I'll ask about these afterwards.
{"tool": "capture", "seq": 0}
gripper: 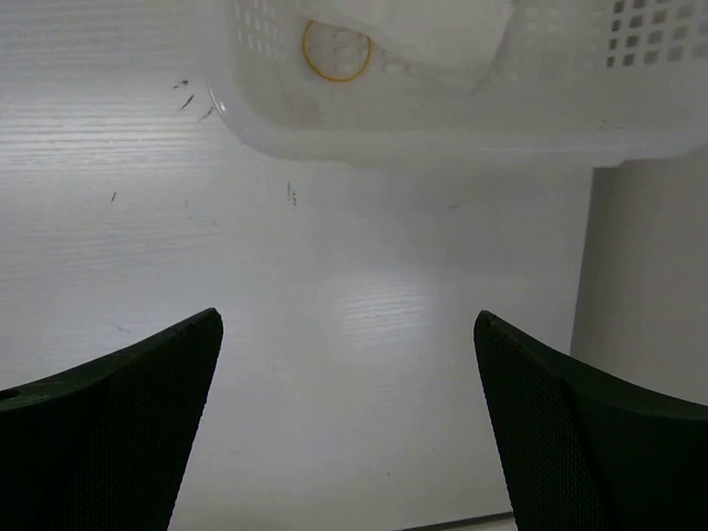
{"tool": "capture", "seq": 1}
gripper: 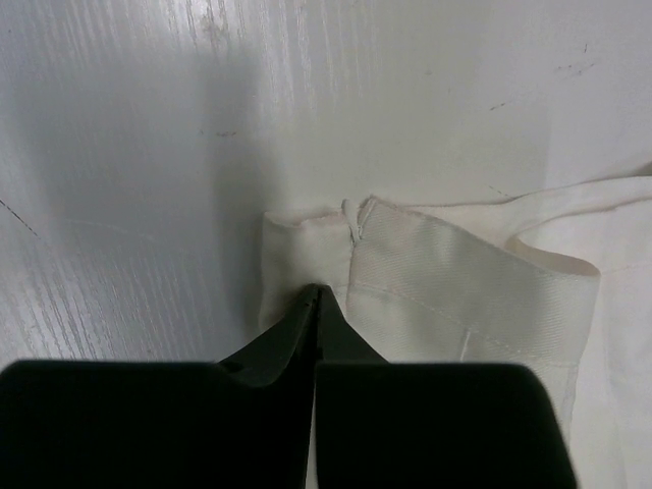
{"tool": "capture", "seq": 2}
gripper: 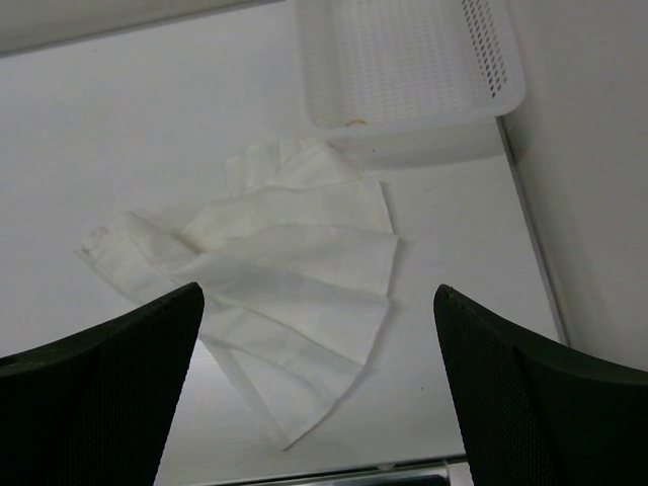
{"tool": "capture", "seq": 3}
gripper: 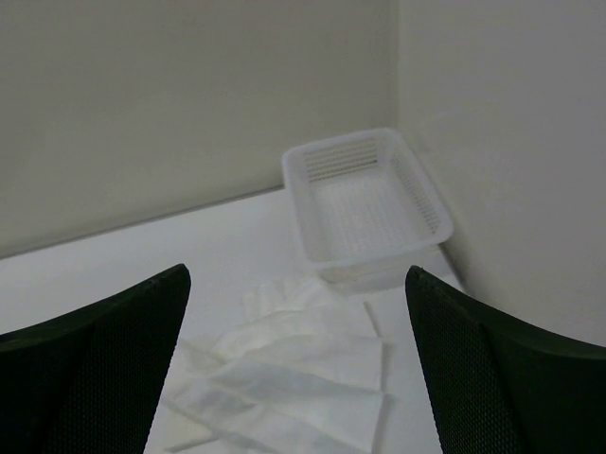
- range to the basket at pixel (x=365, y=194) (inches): 32.7
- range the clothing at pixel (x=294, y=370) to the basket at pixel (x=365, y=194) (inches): 16.9
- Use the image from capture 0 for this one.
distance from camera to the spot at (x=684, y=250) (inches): 11.6
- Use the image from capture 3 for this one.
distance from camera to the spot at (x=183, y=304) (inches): 5.5
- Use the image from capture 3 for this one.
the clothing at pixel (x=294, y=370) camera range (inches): 21.2
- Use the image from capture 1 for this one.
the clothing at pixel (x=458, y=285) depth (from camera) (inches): 5.9
